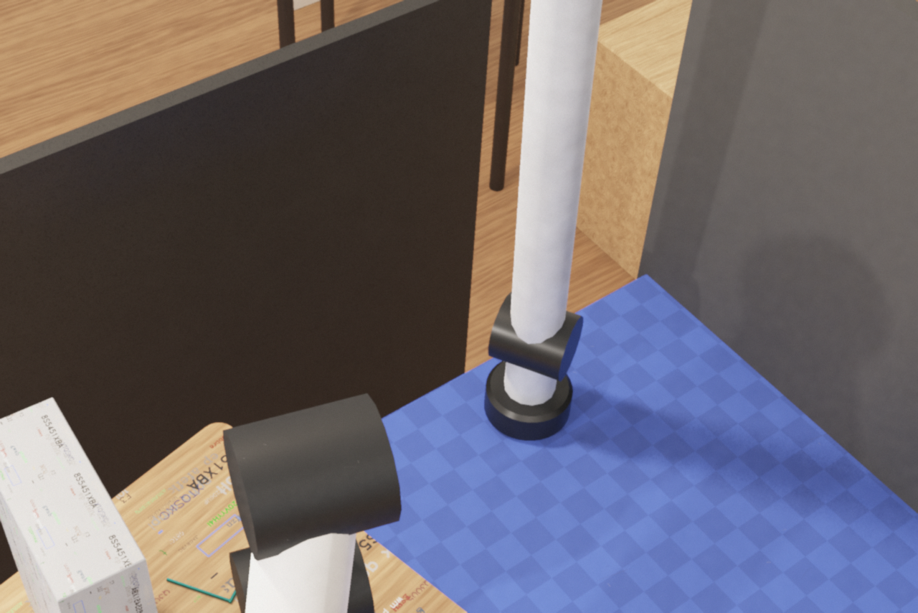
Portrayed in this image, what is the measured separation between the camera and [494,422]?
1268mm

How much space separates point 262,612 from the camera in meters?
0.81

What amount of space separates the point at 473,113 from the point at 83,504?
786mm

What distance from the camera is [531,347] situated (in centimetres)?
119.0

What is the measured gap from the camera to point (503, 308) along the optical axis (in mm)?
1200

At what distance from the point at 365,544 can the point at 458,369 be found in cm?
74.2

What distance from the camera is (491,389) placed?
1.26 metres

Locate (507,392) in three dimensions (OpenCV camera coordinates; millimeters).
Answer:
(44, 79, 1260)

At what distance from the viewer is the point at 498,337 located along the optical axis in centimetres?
119.8

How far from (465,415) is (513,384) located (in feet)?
0.23

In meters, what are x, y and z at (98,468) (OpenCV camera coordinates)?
(-0.406, 0.182, 1.559)

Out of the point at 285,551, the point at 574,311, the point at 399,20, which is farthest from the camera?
the point at 574,311

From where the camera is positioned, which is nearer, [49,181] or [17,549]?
[17,549]

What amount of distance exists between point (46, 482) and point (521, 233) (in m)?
0.41

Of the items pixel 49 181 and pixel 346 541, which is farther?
pixel 49 181

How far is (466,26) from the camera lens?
147.7cm

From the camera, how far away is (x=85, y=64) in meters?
2.76
